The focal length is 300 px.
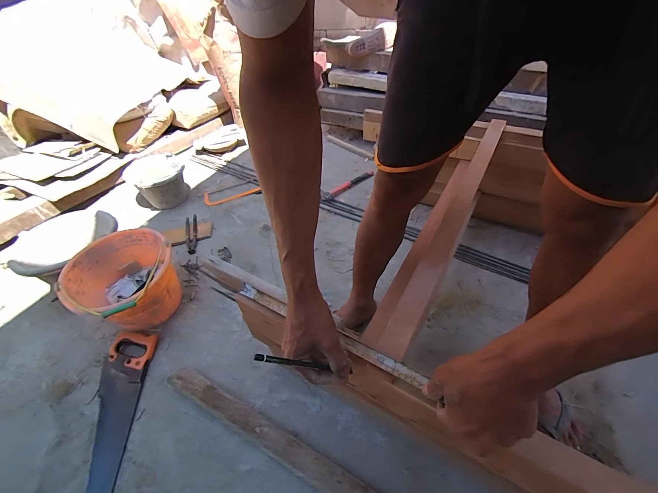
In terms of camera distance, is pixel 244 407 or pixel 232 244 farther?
pixel 232 244

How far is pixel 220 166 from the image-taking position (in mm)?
1598

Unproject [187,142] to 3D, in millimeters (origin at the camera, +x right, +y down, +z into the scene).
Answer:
(-785, -576, 1636)

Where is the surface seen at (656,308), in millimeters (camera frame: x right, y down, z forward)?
(211, 40, 191)

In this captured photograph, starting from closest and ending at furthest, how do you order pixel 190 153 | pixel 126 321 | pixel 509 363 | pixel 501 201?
pixel 509 363, pixel 126 321, pixel 501 201, pixel 190 153

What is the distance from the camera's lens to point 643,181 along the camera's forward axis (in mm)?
416

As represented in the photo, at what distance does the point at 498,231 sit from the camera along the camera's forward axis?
3.703 ft

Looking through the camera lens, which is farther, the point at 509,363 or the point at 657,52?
the point at 657,52

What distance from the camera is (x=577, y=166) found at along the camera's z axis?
1.524ft

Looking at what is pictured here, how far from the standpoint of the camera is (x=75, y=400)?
2.521 ft

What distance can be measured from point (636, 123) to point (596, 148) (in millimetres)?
48

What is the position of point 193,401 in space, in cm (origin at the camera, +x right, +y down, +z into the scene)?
(-35.3, 40.3, 77.3)

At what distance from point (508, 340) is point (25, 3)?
226.2 cm

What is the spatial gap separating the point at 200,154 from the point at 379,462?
1.607 meters

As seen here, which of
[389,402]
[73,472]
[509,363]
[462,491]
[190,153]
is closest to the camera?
[509,363]

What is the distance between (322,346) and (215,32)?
1.722 m

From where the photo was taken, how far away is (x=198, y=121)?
5.549ft

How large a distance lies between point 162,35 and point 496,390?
2301 mm

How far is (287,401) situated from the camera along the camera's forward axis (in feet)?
2.506

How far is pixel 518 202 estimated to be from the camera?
1.024 meters

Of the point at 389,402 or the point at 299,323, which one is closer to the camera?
the point at 299,323

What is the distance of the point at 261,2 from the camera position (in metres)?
0.223

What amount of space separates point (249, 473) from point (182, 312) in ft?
1.656
